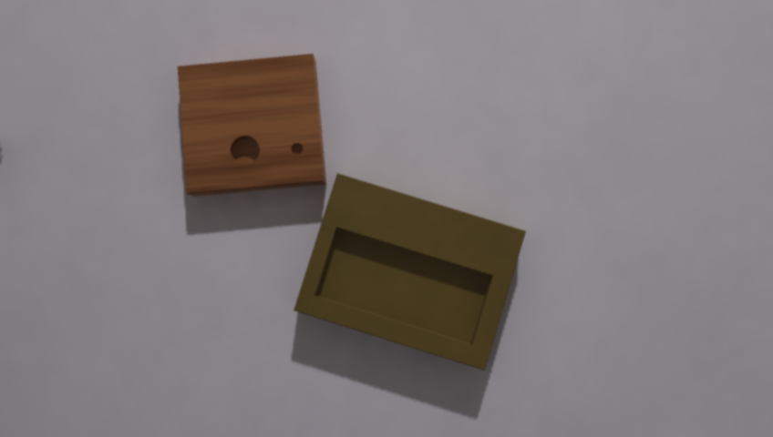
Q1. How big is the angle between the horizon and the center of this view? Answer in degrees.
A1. 86

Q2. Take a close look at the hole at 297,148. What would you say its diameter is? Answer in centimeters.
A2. 0.6

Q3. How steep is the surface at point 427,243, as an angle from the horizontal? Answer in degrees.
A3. 0

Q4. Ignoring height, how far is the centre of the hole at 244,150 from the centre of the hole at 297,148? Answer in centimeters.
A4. 2.8

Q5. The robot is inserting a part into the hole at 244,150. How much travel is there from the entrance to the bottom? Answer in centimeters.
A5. 0.7

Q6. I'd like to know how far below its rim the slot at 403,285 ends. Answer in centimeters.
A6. 0.7

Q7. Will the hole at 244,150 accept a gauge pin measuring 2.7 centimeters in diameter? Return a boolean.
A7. False

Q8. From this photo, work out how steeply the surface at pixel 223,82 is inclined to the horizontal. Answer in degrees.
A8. 0

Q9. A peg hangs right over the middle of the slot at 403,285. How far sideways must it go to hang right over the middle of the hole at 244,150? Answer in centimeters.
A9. 11.2

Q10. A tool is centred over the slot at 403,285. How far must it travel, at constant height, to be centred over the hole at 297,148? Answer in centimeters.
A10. 9.3

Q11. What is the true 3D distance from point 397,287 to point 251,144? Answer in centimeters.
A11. 11.3

